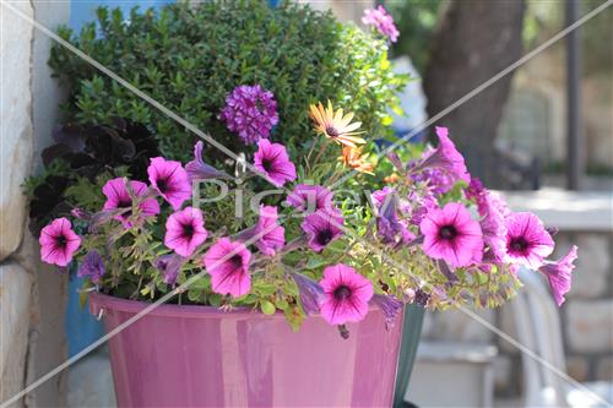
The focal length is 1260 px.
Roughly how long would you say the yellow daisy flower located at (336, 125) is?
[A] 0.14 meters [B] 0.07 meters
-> B
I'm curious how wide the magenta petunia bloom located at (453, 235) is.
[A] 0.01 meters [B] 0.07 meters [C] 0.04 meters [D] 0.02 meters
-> B
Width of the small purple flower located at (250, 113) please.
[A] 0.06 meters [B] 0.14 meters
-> A
